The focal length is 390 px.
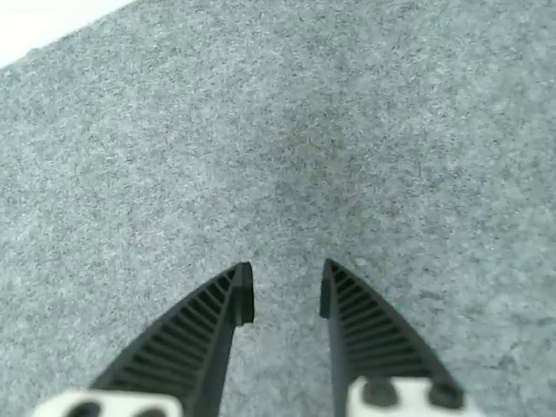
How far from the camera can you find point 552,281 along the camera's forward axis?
0.716 feet

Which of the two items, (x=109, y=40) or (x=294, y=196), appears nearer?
(x=294, y=196)

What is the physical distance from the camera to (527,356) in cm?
21.2

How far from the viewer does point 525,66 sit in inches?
9.53

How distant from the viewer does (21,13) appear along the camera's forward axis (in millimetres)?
255

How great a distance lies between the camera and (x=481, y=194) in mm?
230

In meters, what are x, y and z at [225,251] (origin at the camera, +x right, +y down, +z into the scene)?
(-0.031, 0.025, 0.237)

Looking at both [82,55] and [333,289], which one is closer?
[333,289]

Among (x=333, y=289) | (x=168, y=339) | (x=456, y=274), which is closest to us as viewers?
(x=168, y=339)

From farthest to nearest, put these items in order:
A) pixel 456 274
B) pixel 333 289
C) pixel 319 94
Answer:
pixel 319 94 → pixel 456 274 → pixel 333 289

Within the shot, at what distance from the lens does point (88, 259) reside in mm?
244

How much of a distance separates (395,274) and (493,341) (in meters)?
0.062

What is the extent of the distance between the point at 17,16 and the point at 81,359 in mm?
223

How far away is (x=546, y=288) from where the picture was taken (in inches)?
8.57

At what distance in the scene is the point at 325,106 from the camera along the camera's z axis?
249 millimetres

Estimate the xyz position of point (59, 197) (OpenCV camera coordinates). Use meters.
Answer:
(-0.139, -0.008, 0.253)

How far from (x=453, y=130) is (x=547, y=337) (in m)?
0.127

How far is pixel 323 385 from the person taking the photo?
0.218 m

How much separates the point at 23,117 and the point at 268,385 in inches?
9.28

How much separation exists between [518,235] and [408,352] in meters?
0.175

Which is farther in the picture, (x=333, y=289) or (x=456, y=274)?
(x=456, y=274)

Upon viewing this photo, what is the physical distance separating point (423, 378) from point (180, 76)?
9.39 inches

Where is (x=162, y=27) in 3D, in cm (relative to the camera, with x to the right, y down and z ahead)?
(-7.8, -12.5, 27.0)
